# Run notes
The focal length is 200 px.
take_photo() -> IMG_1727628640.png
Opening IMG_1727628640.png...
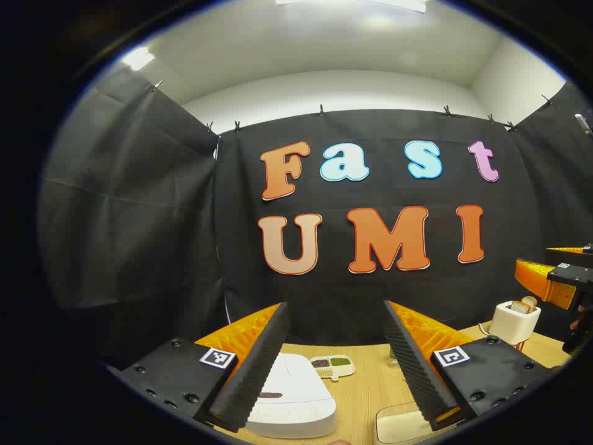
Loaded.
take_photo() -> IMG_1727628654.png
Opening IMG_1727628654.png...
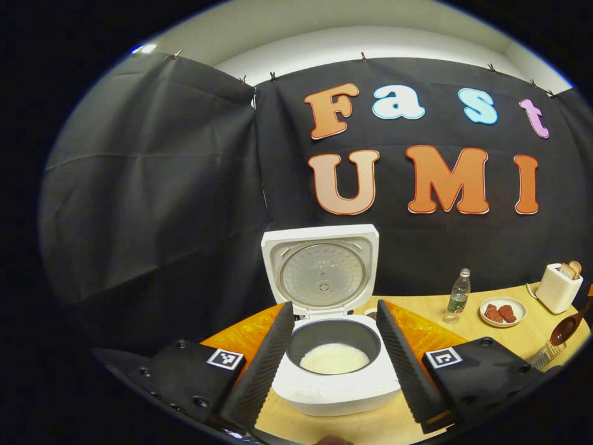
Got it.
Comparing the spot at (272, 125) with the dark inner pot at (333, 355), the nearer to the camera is the dark inner pot at (333, 355).
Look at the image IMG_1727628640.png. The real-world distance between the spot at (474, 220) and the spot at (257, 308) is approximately 1.19 m.
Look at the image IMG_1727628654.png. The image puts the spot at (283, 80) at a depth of 0.90 m.
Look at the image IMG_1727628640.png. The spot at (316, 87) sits 1.18 m from the camera.
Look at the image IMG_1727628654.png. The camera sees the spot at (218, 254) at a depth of 0.76 m.
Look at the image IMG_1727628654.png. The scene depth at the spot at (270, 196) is 1.05 m.
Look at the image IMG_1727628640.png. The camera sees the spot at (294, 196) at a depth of 0.94 m.
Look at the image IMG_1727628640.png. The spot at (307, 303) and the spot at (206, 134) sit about 1.25 m from each other.
